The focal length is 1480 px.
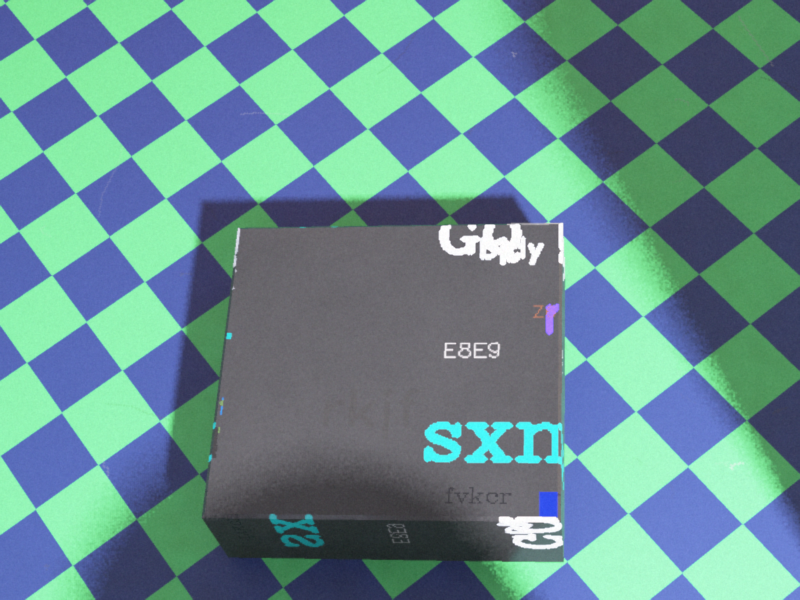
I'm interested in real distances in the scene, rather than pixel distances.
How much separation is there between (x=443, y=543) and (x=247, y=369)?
0.06 meters

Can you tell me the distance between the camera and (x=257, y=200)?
414mm

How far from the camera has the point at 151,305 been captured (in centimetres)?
40.2

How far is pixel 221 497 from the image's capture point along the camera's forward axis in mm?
341

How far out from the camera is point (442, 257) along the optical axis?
0.36 m

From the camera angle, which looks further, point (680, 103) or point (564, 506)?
point (680, 103)

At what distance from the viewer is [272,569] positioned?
0.36 metres

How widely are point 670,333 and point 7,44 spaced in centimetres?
22.0

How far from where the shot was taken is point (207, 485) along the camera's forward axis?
0.34m

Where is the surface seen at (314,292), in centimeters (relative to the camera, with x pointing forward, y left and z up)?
(36.4, 2.1, 0.2)

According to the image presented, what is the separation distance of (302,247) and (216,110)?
0.08m

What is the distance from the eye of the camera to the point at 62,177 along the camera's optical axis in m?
0.43

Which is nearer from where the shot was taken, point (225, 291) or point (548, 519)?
point (548, 519)

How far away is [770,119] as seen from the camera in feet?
1.33

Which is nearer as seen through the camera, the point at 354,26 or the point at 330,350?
the point at 330,350

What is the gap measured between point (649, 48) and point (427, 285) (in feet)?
0.37

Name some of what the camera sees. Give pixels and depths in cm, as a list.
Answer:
- box (392, 395): 34.8 cm

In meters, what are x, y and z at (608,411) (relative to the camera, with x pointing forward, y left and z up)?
(0.371, -0.052, -0.028)
